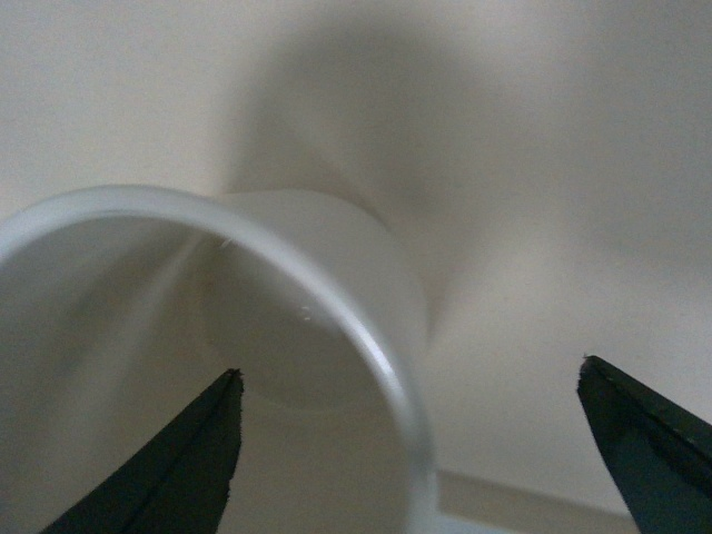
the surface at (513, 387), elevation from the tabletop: 0.0 inches.
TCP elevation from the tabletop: 2.0 inches.
